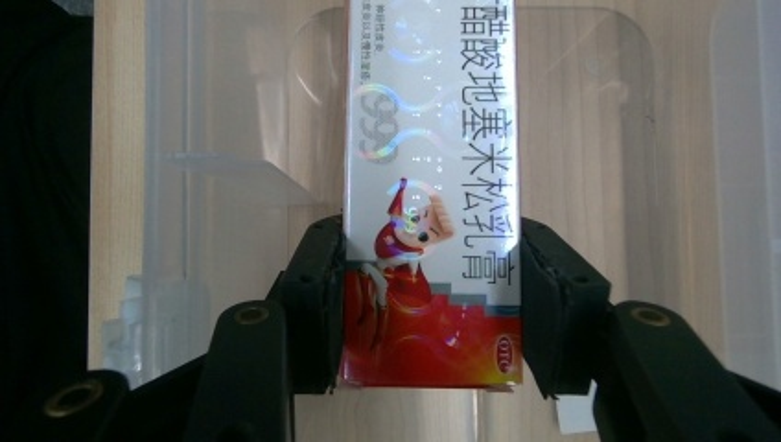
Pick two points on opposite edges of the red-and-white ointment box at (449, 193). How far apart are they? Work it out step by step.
True span ≈ 4.0 cm
Edge pixels: (347, 193), (518, 193)
Apparent span = 518 - 347 = 171 px
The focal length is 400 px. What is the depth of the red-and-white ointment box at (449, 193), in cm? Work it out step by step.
Depth = focal length × true span / apparent span = 400 × 4.0 / 171 = 9.4 cm
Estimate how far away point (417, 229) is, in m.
0.094
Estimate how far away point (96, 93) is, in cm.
18.0
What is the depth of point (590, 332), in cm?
7.3
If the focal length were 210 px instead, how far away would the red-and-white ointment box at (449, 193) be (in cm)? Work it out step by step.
Depth = focal length × true span / apparent span = 210 × 4.0 / 171 = 4.9 cm
